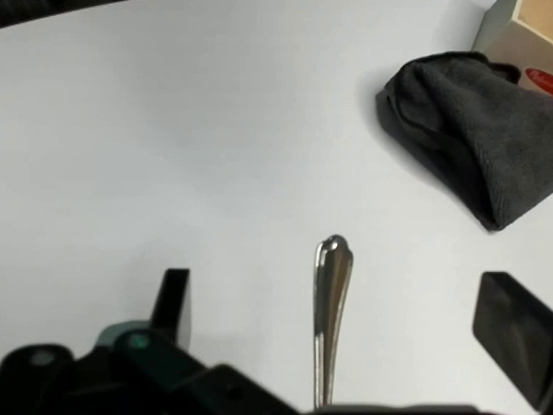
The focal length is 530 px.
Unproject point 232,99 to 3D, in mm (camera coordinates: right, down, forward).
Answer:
(-31, -75, 371)

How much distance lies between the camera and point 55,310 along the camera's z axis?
247mm

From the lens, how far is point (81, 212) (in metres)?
0.28

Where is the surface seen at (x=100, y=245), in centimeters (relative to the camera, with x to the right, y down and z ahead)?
(-9.3, 2.0, 27.4)

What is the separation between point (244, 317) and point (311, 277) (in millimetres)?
52

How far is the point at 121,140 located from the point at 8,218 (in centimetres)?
8.2

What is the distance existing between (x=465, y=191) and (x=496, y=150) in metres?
0.04

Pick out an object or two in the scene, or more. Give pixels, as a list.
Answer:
- utensil [332, 291]

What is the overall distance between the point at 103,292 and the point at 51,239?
0.129 ft

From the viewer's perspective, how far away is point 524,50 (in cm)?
47.4

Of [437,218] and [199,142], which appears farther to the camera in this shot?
[437,218]

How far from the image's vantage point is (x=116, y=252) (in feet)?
0.90

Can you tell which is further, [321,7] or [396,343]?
[321,7]

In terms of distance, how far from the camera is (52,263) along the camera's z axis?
0.849 ft

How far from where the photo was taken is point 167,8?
0.40m

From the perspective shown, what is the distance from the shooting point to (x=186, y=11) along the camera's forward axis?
0.40m

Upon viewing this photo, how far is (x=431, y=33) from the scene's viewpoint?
0.52 meters

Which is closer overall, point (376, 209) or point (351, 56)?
point (376, 209)
